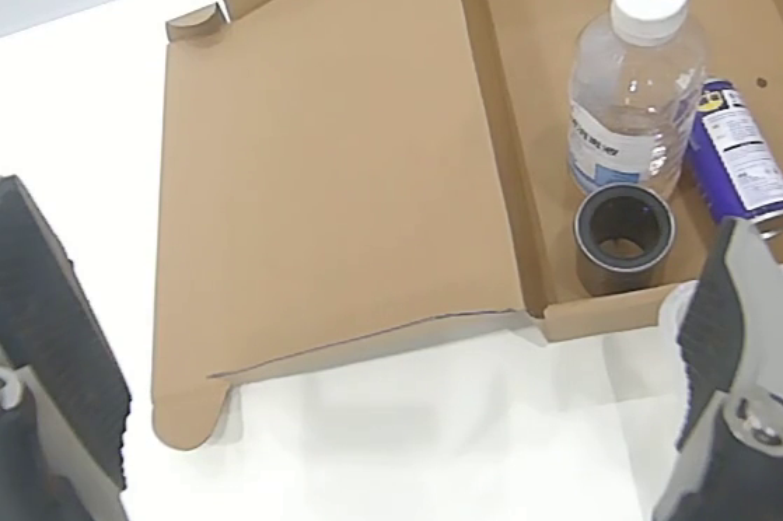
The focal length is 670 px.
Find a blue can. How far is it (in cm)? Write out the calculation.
Position in the image: (744, 153)
Endpoints: (696, 183), (766, 144)
Size in the image = √((766 - 696)² + (183 - 144)²) = 80 px
Actual size ≈ 4.3 cm
Distance = focal length · actual size / size in the image = 670 · 4.3 / 80 = 36.0 cm
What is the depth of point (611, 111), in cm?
31.6
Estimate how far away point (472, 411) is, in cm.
40.3
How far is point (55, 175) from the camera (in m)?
0.57
